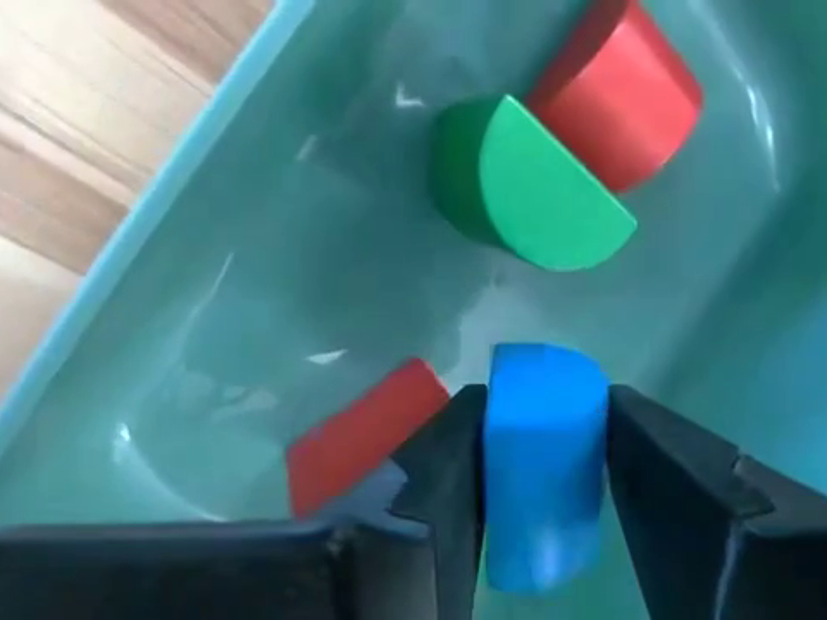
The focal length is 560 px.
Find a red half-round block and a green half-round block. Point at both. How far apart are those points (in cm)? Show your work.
Red half-round block: at (628, 86), depth ~ 11.8 cm
Green half-round block: at (534, 181), depth ~ 10.5 cm
Difference in the image plane ~ 3.1 cm
Depth difference = 11.8 - 10.5 = 1.3 cm
Distance = sqrt(difference in the image plane**2 + depth difference**2) = sqrt(3.1**2 + 1.3**2) = 3.4 cm
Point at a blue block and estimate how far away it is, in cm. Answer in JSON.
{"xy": [541, 453], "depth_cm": 8.8}
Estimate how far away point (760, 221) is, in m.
0.168
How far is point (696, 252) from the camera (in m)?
0.164
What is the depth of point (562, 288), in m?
0.150
